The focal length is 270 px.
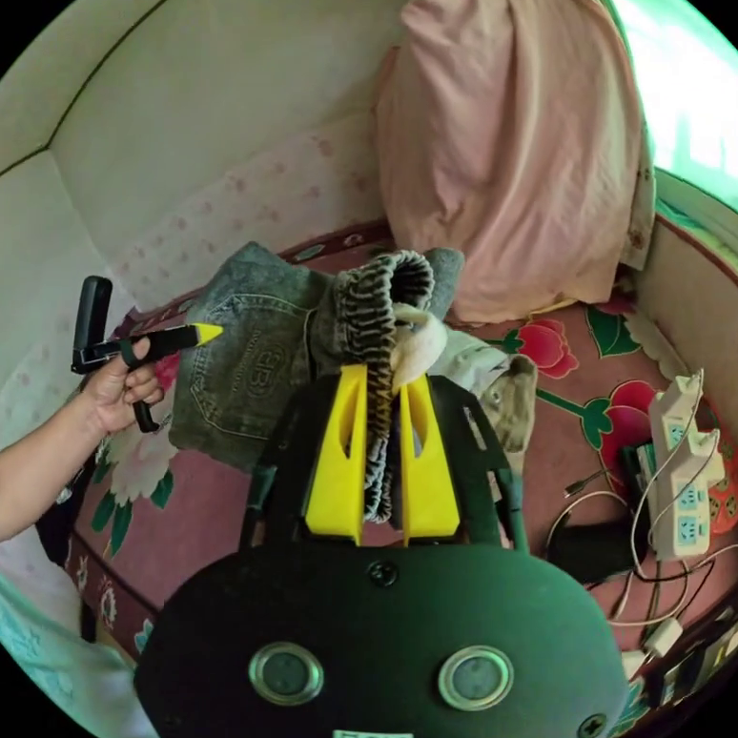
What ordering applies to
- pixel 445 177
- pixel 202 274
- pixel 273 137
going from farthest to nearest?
pixel 202 274 → pixel 273 137 → pixel 445 177

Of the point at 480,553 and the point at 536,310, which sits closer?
the point at 480,553

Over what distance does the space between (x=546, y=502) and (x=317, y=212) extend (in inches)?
61.78

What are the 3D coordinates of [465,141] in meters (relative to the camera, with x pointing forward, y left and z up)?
(0.403, -0.192, 0.462)

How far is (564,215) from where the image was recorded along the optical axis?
1.339 ft

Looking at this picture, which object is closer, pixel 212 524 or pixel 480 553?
pixel 480 553

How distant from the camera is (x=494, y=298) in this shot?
1.860ft

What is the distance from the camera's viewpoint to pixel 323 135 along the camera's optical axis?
1.02 m

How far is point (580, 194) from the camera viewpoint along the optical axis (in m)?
0.37

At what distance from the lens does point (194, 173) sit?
1135mm

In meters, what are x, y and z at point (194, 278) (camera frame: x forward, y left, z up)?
(1.695, 1.305, 0.668)

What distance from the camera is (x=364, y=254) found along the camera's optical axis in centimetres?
107.9

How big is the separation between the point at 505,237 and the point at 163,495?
3.665 feet

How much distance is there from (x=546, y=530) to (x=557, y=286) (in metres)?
0.52

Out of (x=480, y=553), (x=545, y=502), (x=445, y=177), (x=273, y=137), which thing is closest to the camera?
(x=480, y=553)

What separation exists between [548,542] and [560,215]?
0.61 m

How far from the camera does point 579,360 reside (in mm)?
468

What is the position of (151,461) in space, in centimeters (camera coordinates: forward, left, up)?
(72.0, 76.3, -32.1)

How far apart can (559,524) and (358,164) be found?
1546 millimetres

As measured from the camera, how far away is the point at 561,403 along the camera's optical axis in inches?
17.08

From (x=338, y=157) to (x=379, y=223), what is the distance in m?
0.41

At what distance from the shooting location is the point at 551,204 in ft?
1.32

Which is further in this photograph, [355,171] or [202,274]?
[202,274]
